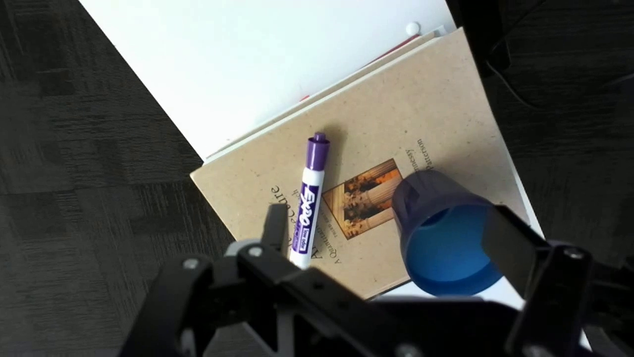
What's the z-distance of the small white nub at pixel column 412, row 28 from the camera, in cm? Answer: ~36 cm
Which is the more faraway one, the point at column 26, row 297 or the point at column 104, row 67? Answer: The point at column 26, row 297
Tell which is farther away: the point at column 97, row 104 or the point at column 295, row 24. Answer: The point at column 97, row 104
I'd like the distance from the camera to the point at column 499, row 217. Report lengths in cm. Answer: ~15 cm
